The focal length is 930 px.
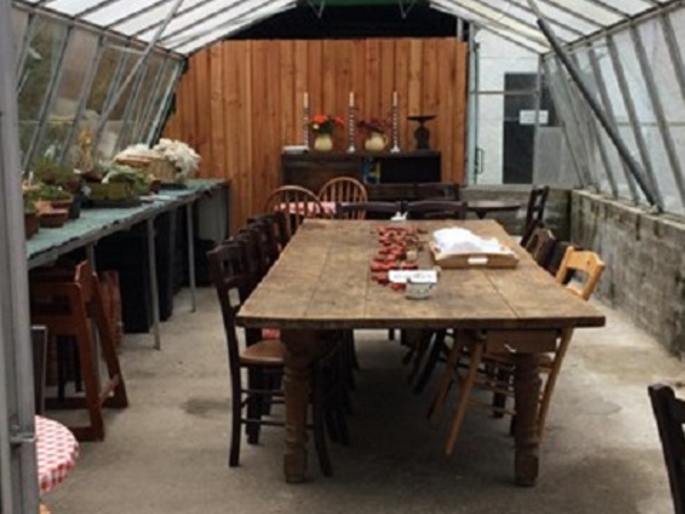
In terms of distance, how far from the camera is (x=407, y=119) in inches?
380

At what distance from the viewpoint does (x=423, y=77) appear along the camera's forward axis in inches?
380

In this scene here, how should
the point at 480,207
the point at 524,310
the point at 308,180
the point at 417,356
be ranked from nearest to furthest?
the point at 524,310 → the point at 417,356 → the point at 480,207 → the point at 308,180

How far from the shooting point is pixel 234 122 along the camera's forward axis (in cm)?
979

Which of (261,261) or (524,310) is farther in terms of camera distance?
(261,261)

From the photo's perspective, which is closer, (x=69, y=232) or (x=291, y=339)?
(x=291, y=339)

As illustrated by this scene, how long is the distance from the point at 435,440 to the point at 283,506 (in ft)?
3.25

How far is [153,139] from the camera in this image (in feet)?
31.1

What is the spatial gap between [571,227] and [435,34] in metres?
4.23

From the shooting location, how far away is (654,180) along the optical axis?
645 cm

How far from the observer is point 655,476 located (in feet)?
12.4

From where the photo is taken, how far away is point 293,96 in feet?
31.9

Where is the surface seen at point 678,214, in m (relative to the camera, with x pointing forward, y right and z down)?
(6.12, 2.23, -0.28)

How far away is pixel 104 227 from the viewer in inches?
193

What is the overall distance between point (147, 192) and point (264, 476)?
347 cm

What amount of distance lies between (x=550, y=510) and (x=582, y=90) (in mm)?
4132

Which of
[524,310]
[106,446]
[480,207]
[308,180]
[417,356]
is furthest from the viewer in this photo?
[308,180]

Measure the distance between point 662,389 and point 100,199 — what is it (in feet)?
15.6

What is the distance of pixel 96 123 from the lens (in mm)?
7224

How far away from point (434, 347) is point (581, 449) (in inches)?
48.3

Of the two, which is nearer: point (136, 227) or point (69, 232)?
point (69, 232)

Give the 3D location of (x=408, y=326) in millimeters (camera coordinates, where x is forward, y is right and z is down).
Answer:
(3238, 231, 241)

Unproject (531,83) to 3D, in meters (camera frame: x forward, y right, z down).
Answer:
(9.46, 1.93, -1.77)
